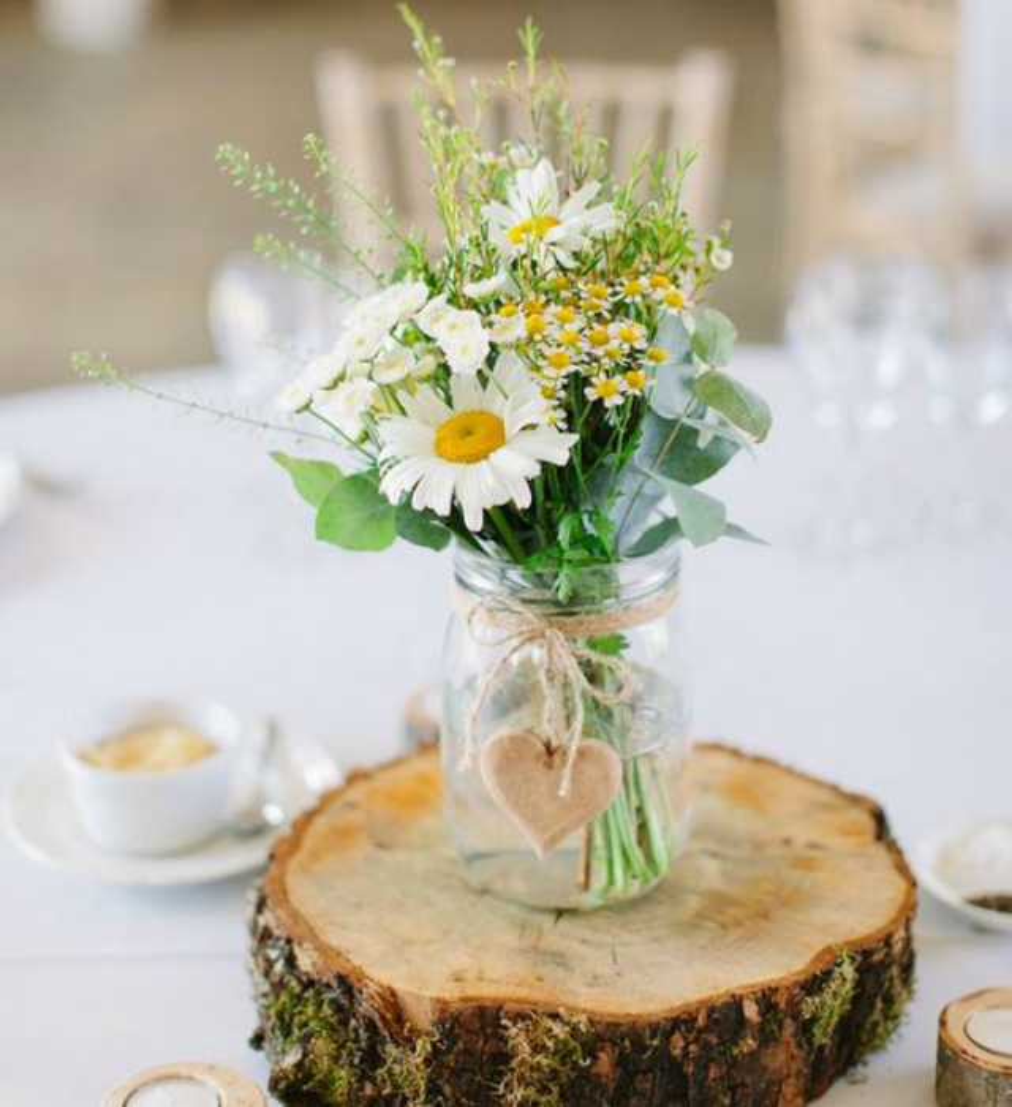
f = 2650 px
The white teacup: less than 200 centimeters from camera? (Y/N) Y.
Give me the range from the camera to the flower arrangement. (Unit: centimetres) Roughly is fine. 98
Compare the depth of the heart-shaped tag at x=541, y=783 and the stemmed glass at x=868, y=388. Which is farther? stemmed glass
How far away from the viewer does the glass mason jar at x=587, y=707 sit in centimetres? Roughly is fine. 105
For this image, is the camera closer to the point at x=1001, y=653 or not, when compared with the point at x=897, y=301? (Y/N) Y.
